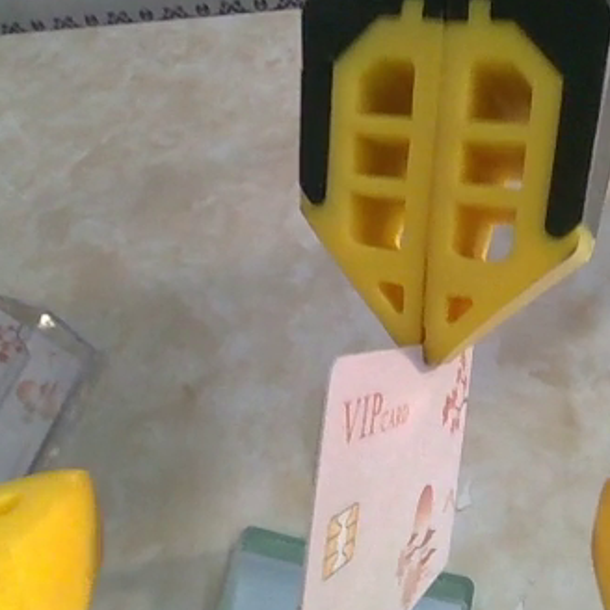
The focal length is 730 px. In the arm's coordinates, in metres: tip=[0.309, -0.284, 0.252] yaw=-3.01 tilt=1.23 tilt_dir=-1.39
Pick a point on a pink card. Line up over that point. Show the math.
Pink card: pixel (391, 519)
Where the gripper would land: (374, 596)
Offset right in the picture ≈ 0.003 m
Offset up in the picture ≈ 0.016 m
Picture right, in the arm's axes = (cos(yaw), sin(yaw)) = (cos(-3.01), sin(-3.01)) = (-0.991, -0.131)
Picture up, in the arm's axes = (-sin(yaw), cos(yaw)) = (0.131, -0.991)
Move = offset right * picture right + offset up * picture up = 0.003 * (-0.991, -0.131) + 0.016 * (0.131, -0.991) = (-0.001, -0.016) m
New position = tip + move = (0.309, -0.284) + (-0.001, -0.016) = (0.308, -0.300) m
Distance to move = sqrt((-0.001)^2 + (-0.016)^2) = 0.016 m
Lined up already (within 0.02 m)? 0.016 < 0.02, so yes
